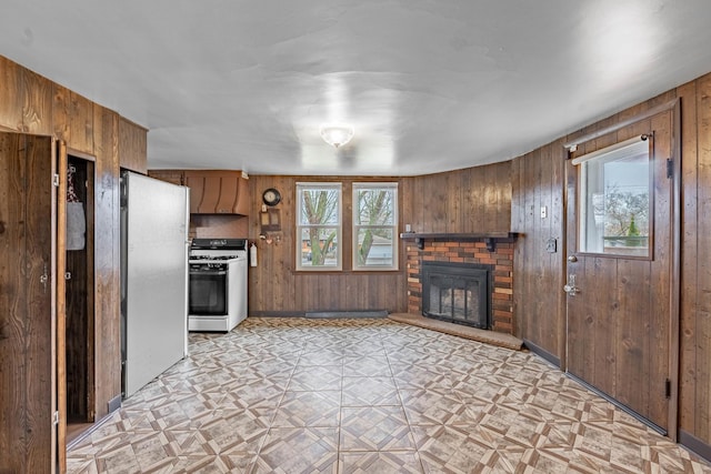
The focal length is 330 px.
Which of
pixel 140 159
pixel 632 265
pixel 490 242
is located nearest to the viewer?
pixel 632 265

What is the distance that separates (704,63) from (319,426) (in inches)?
124

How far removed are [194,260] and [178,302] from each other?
4.67 feet

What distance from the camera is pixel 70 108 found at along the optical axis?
2.18 meters

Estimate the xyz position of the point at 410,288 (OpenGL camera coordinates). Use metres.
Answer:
(0.87, -0.81, -5.29)

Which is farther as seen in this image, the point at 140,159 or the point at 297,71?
the point at 140,159

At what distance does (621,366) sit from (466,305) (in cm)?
217

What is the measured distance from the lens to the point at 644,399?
7.70 feet

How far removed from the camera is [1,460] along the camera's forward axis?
5.51ft

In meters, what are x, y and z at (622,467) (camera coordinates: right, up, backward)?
(1.51, -1.31, -1.88)

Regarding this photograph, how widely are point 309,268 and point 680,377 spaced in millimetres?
4292

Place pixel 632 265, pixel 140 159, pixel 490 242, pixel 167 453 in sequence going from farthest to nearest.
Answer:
pixel 490 242, pixel 140 159, pixel 632 265, pixel 167 453

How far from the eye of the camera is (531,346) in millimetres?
3768

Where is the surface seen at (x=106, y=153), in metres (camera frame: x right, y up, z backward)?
(-1.86, 0.62, -2.49)

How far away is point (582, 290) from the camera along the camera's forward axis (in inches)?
116

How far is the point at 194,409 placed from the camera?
99.5 inches

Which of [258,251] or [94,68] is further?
[258,251]

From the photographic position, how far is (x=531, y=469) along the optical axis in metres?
1.87

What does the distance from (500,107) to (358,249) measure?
3306 millimetres

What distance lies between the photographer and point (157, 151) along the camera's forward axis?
12.4 ft

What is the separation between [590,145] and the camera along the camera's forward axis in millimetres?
2844

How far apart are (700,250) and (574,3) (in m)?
1.70

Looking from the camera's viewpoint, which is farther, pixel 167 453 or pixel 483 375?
pixel 483 375
